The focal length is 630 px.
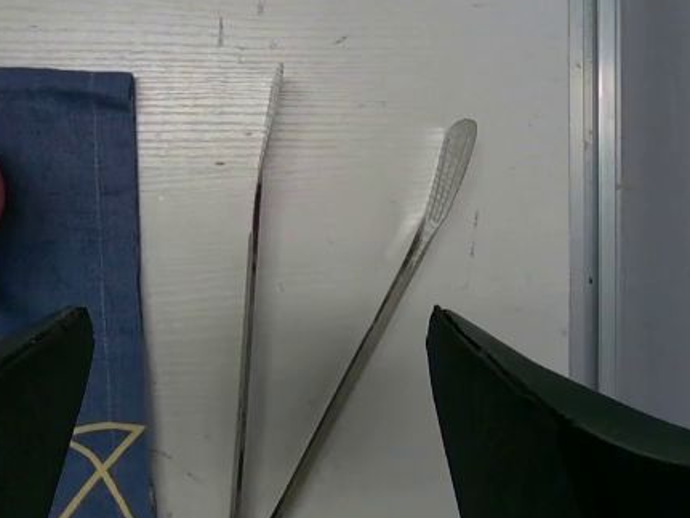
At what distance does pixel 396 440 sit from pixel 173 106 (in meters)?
0.221

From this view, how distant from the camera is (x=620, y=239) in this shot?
37.7cm

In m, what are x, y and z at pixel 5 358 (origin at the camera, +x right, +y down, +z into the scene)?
(-0.057, 0.017, 0.101)

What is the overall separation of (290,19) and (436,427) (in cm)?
23.8

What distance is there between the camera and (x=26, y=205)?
1.029 ft

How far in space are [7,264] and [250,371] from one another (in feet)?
0.464

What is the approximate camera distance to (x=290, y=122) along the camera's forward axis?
333mm

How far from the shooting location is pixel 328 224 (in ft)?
1.118

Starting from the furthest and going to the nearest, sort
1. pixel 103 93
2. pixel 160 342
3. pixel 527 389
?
pixel 160 342
pixel 103 93
pixel 527 389

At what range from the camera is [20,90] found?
0.304 metres

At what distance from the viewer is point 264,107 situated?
33.0 cm

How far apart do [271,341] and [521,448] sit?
0.256 meters

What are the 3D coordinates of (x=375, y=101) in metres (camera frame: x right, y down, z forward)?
(0.016, -0.085, 0.339)

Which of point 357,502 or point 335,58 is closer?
point 335,58

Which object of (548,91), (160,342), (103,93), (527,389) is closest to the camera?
(527,389)

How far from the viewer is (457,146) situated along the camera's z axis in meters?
0.348

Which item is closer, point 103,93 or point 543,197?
point 103,93

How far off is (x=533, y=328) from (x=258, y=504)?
0.602 ft

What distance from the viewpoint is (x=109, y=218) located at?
319 mm

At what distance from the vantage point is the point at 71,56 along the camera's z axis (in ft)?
1.027

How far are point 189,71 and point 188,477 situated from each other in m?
0.221

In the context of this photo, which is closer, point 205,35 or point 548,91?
point 205,35

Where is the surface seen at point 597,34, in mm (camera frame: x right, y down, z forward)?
(141, -126, 362)
